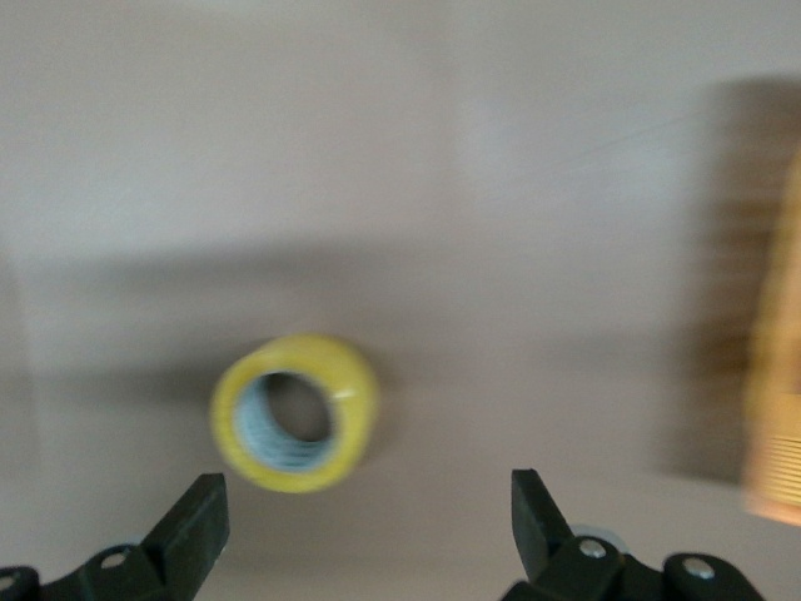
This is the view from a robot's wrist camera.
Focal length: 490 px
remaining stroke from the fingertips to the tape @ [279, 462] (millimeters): 172
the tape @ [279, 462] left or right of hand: left
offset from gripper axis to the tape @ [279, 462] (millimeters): 76 to the left; 74 down
